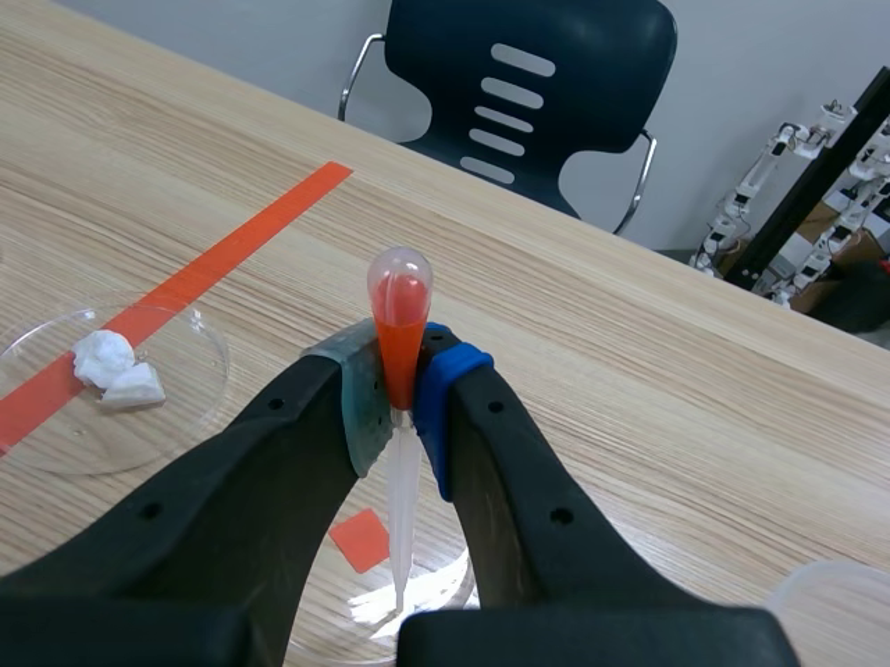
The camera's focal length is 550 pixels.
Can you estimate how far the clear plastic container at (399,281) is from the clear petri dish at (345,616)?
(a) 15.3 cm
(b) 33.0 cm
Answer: a
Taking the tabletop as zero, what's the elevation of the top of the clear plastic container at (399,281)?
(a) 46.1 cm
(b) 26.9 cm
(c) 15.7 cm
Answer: c
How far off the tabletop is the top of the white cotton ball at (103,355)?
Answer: 1.7 cm
